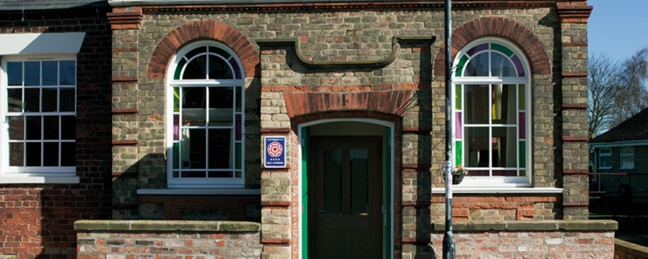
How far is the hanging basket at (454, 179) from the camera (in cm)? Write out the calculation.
Endpoints: (443, 175), (465, 175)
Actual size ≈ 31.8 cm
Size in the image = 465 - 443 = 22 px
Focal length ≈ 680 px
Distance from the camera = focal length * actual size / size in the image = 680 * 31.8 / 22 = 982.9 cm
